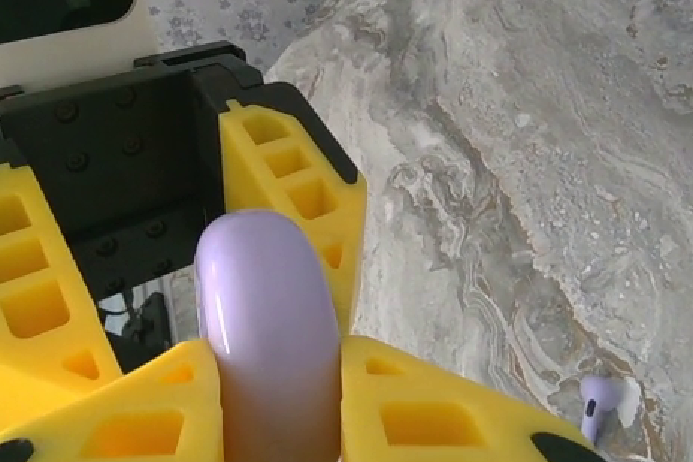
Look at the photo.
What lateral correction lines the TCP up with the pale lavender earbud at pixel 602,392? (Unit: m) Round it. Roughly 0.15 m right for the pale lavender earbud at pixel 602,392.
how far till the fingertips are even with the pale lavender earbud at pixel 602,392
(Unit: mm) Still 122 mm.
